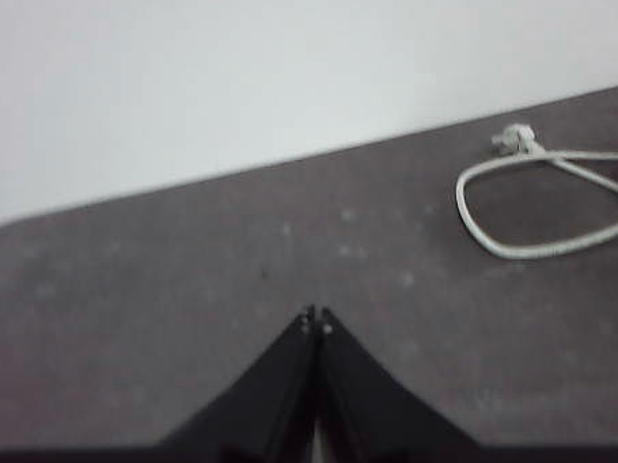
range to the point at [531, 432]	353 mm
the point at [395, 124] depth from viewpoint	813 mm
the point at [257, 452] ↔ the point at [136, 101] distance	722 mm
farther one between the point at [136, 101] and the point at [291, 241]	The point at [136, 101]
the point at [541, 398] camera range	373 mm
